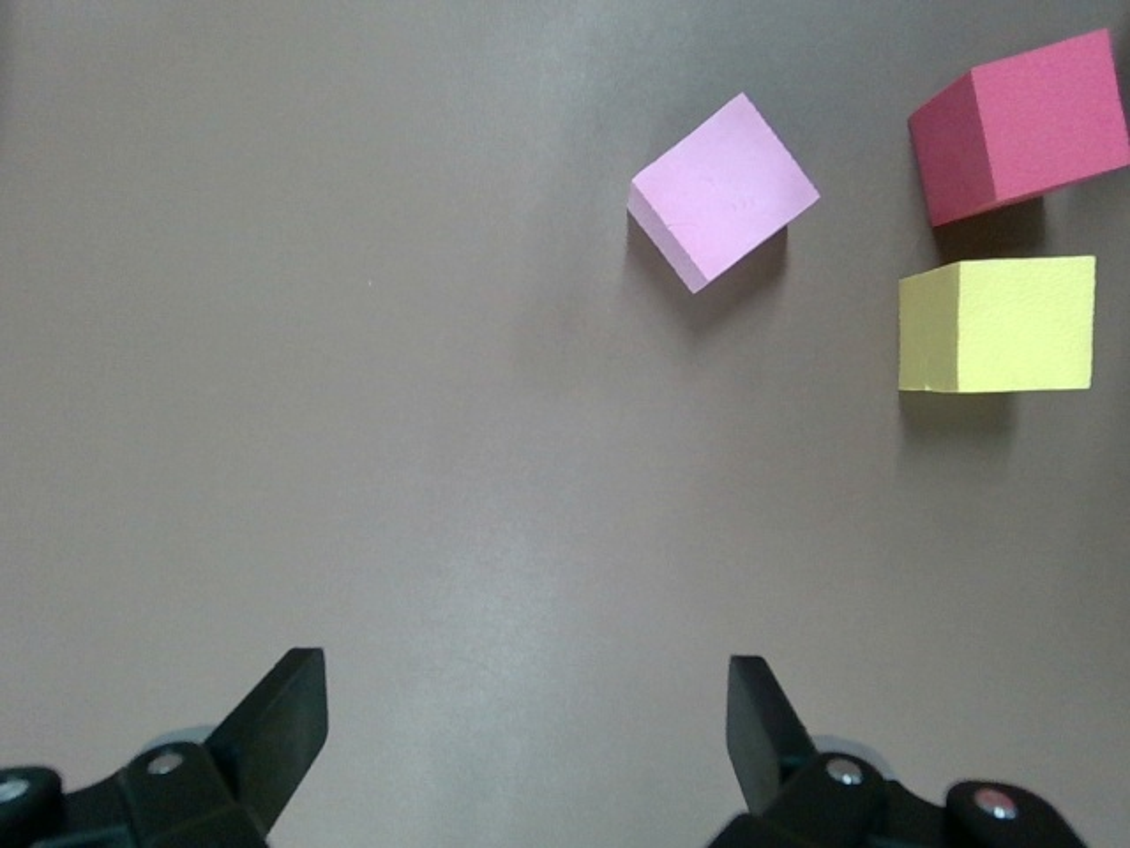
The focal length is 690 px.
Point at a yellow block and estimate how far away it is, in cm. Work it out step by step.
Location: (993, 322)
Opposite edges: (997, 258), (997, 393)
Size in pixels = 393 - 258 = 135 px
Real size: about 6.0 cm
Depth = focal length * real size / size in pixels = 690 * 6.0 / 135 = 30.7 cm
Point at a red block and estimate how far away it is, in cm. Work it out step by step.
Location: (1023, 124)
Opposite edges: (999, 61), (1039, 194)
Size in pixels = sqrt((1039 - 999)^2 + (194 - 61)^2) = 139 px
Real size: about 6.1 cm
Depth = focal length * real size / size in pixels = 690 * 6.1 / 139 = 30.3 cm
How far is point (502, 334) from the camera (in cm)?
38.1
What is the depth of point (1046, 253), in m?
0.36
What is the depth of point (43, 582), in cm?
40.8
